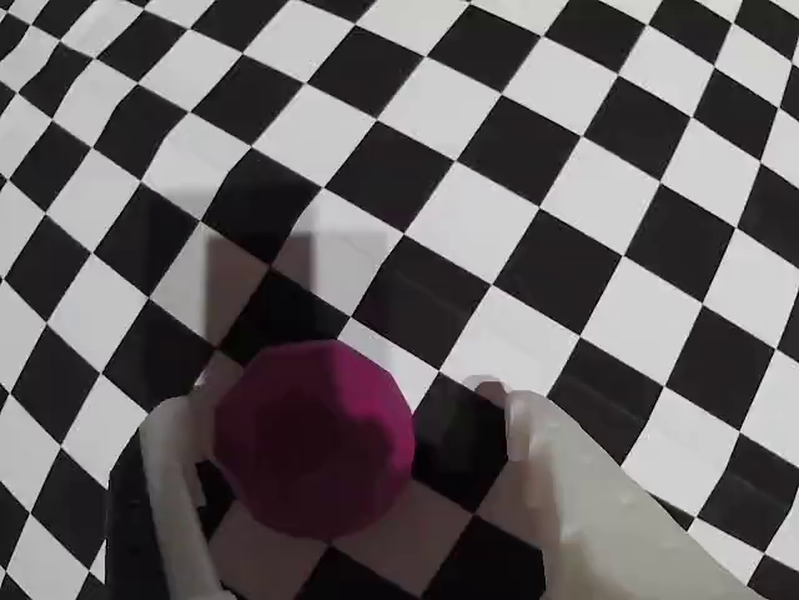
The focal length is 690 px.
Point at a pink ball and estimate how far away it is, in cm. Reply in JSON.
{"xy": [315, 443], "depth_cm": 9.8}
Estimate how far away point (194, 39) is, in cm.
15.2
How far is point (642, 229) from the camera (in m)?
0.14
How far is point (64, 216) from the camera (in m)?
0.14
